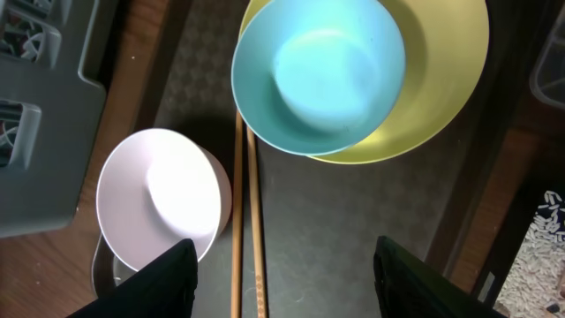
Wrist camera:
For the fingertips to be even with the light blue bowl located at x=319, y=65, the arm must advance 18.2 centimetres.
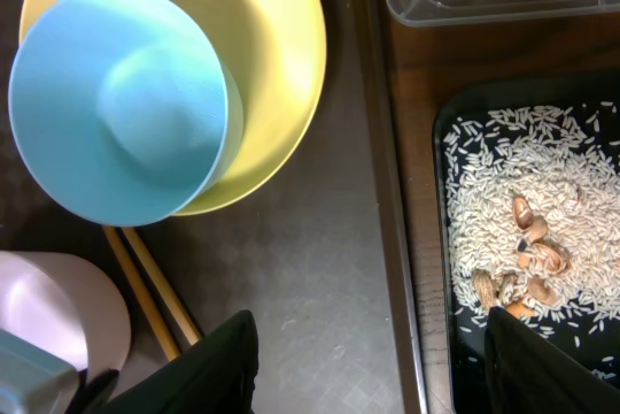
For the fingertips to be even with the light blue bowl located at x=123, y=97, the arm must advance 16.8 centimetres.
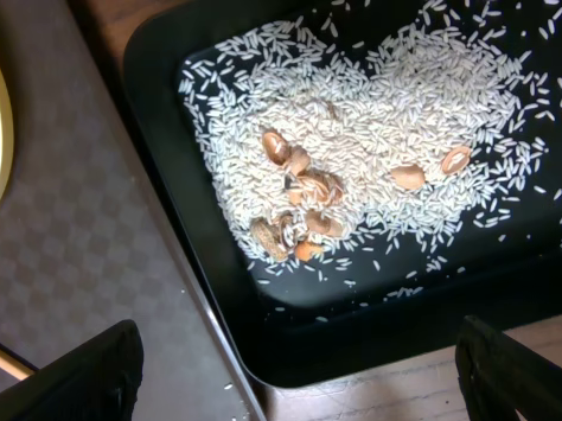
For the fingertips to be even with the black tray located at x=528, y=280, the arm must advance 10.4 centimetres.
